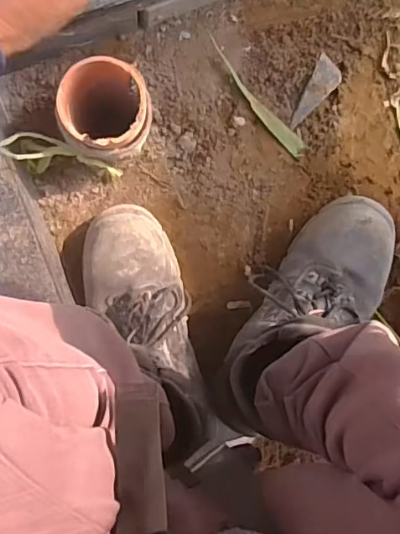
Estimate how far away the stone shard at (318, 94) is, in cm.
60.8
